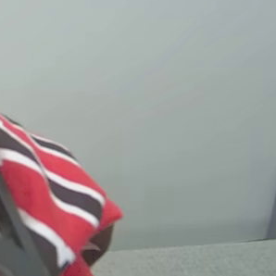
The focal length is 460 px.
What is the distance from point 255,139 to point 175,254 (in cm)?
33.6

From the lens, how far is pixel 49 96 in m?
0.567

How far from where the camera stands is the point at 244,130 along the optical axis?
2.185ft

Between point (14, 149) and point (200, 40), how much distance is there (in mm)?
505

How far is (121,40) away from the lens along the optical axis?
1.827 ft

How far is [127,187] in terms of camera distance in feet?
2.200

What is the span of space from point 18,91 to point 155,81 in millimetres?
165

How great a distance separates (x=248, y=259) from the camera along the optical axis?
0.372 m

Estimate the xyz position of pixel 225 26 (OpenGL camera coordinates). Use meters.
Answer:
(0.093, 0.126, -0.583)

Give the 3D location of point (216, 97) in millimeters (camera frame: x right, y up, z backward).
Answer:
(90, 49, -630)

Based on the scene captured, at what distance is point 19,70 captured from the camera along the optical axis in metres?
0.540

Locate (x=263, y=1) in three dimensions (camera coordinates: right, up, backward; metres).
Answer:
(0.130, 0.150, -0.579)

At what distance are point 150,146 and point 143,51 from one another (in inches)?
5.30

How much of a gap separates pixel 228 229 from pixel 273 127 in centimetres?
17.3

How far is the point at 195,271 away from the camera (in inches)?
14.07

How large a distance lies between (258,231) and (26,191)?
0.700 meters

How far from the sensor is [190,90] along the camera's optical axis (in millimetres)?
615

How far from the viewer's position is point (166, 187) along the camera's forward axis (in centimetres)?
68.7
